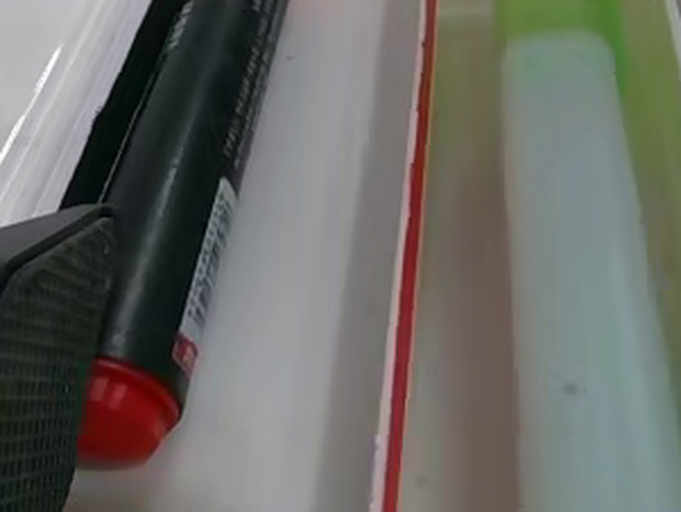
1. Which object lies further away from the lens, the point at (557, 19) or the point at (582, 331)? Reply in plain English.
The point at (557, 19), it's more distant.
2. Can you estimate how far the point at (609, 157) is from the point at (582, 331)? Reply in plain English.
roughly 2.5 cm
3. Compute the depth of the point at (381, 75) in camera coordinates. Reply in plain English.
The camera is 16.1 cm from the point at (381, 75).
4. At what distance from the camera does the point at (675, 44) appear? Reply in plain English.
The camera is 12.6 cm from the point at (675, 44).
